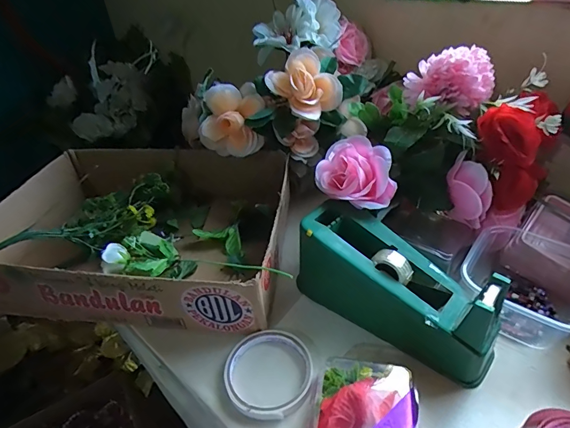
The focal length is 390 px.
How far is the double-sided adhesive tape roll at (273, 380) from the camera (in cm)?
38.0
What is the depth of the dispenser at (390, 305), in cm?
39.2
